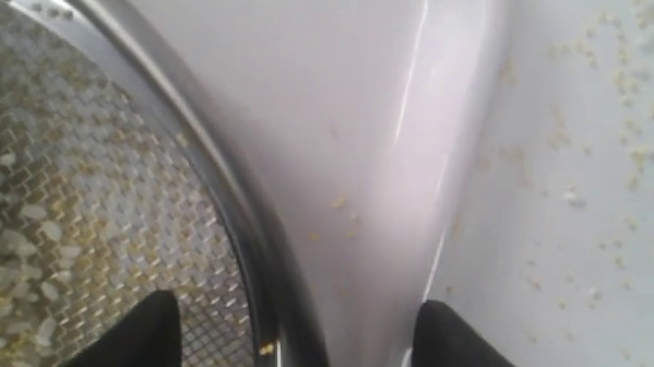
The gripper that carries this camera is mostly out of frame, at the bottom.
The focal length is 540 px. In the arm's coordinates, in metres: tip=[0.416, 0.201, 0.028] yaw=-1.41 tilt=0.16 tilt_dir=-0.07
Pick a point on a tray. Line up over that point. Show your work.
Tray: at (392, 143)
Spot straight below the gripper: (298, 344)
Offset right in the picture ≈ 0.021 m
Offset up in the picture ≈ 0.048 m
Picture right, in the arm's axes = (cos(yaw), sin(yaw)) = (cos(-1.41), sin(-1.41)) = (0.160, -0.987)
Picture up, in the arm's axes = (-sin(yaw), cos(yaw)) = (0.987, 0.160)
Move = offset right × picture right + offset up × picture up = 0.021 × (0.160, -0.987) + 0.048 × (0.987, 0.160) = (0.051, -0.013) m
Target = tip + move = (0.416, 0.201) + (0.051, -0.013) = (0.467, 0.188) m
Distance to move = √(0.051² + (-0.013)²) = 0.053 m
Lined up already (within 0.02 m)? 0.053 ≥ 0.02, so no
